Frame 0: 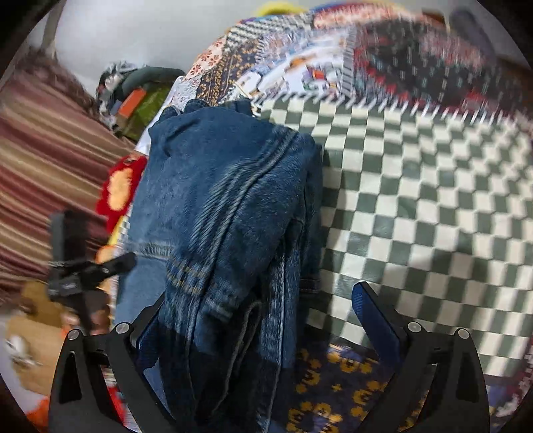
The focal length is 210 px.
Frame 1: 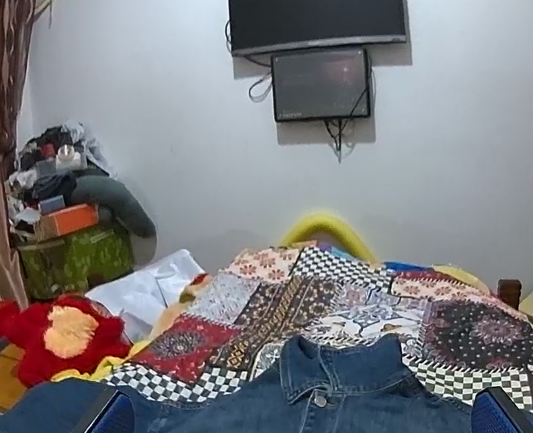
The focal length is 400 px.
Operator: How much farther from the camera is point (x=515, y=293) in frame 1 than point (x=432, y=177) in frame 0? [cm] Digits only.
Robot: 86.5
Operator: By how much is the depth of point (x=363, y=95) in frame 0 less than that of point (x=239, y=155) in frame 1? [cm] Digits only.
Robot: 170.7
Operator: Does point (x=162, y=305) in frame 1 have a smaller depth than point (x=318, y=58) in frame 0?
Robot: no
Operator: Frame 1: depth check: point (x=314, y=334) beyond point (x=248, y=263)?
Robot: no
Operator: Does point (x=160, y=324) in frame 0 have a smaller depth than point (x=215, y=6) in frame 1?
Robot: yes
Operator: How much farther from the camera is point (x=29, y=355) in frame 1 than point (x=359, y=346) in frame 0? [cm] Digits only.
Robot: 59.1
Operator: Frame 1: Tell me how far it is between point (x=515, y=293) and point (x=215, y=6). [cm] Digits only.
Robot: 172.9
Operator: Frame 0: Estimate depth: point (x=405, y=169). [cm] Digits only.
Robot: 11.8
